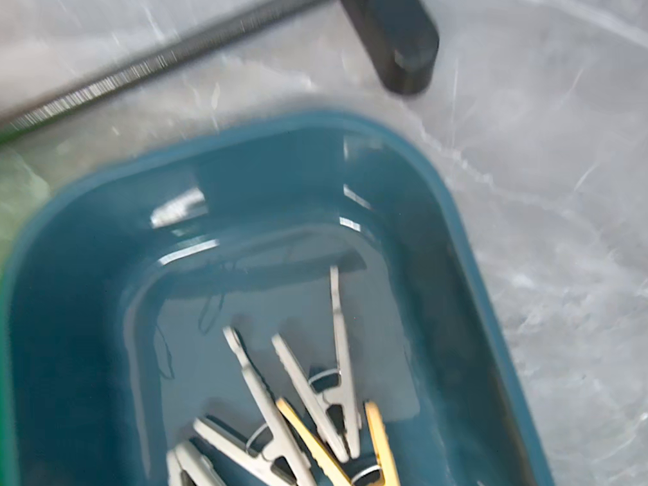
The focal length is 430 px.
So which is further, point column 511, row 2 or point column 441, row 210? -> point column 511, row 2
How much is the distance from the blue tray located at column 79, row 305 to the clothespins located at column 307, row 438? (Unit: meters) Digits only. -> 0.111
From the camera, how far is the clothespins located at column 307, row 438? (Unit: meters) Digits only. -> 0.181
